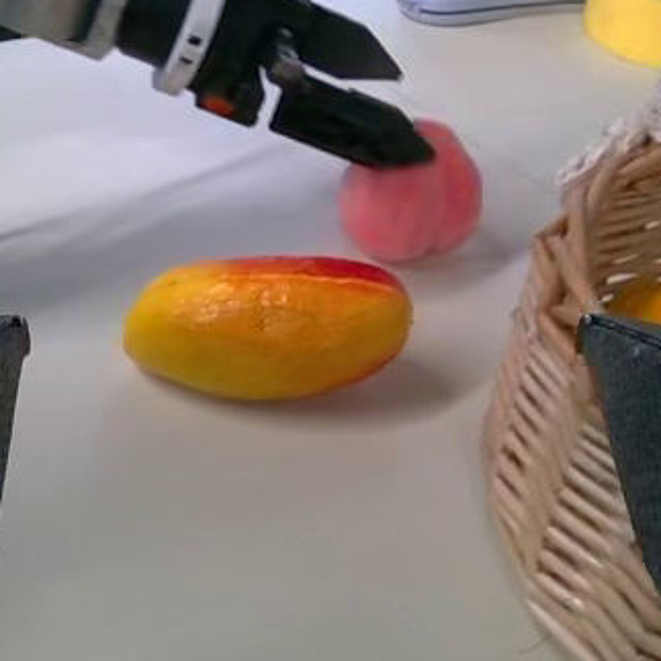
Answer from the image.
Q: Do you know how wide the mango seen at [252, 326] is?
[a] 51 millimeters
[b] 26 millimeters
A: a
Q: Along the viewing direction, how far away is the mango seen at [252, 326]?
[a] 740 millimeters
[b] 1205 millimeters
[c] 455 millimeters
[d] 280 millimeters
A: d
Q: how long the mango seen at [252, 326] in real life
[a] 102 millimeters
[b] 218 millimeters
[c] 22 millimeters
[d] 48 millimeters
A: a
